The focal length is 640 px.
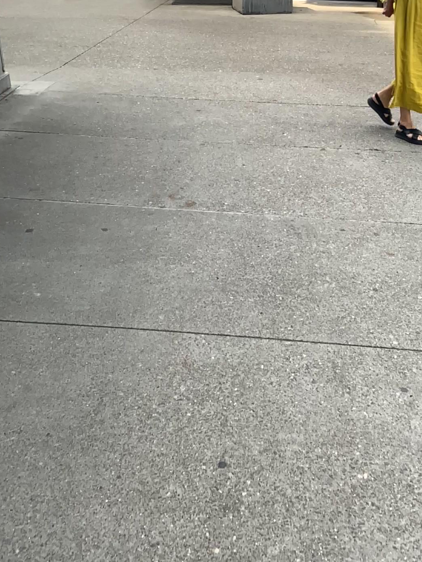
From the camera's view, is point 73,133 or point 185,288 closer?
point 185,288

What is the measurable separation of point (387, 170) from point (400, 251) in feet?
3.65

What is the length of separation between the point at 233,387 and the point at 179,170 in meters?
2.05

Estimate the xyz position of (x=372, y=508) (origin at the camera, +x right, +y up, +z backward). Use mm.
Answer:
(427, -600, -1727)

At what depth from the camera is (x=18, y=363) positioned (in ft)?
7.50

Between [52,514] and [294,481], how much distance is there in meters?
0.65

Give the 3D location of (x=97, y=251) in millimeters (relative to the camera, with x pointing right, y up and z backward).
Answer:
(-525, 137, -3010)

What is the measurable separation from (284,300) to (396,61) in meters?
2.33

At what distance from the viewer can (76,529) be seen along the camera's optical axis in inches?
66.5

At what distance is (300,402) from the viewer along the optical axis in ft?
6.88

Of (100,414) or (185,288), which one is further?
(185,288)

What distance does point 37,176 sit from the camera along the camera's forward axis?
3.84m

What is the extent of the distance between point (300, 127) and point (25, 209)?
2.15 m

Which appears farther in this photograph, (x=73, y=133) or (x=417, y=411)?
(x=73, y=133)

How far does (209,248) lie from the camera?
303 centimetres

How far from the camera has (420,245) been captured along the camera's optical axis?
305 centimetres

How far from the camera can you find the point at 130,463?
1880 mm

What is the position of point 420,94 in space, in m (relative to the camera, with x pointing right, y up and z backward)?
(1.39, 1.23, -4.15)

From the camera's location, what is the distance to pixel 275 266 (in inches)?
113

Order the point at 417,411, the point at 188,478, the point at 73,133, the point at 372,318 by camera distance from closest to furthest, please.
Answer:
the point at 188,478, the point at 417,411, the point at 372,318, the point at 73,133

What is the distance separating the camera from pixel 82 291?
2.71 meters

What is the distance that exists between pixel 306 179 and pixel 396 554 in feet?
8.33

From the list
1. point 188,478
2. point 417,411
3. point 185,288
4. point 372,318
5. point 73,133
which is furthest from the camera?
point 73,133
